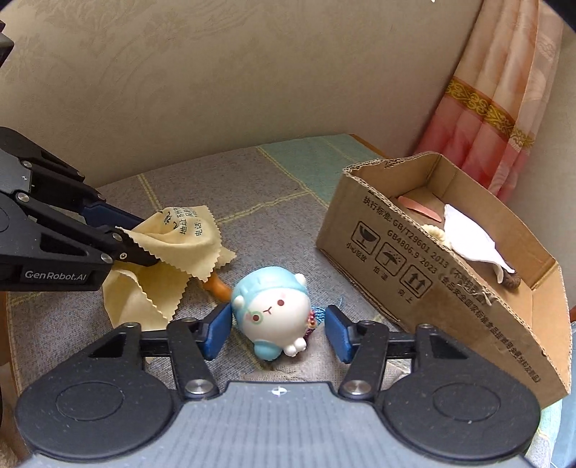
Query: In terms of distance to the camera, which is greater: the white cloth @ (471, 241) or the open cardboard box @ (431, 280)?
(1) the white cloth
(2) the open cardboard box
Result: 1
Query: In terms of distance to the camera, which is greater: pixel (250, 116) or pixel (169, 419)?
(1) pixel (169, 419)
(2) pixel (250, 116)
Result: 2
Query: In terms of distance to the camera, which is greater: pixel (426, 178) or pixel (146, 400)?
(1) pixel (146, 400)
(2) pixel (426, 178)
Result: 2
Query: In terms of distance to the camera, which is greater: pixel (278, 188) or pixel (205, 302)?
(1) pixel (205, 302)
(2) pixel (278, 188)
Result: 2
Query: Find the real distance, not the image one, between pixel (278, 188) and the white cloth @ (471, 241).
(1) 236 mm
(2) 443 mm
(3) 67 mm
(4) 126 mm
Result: 1
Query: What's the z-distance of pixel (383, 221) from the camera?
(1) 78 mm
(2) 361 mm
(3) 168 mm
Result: 3
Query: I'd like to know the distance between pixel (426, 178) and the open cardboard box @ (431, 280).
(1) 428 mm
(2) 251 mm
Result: 2
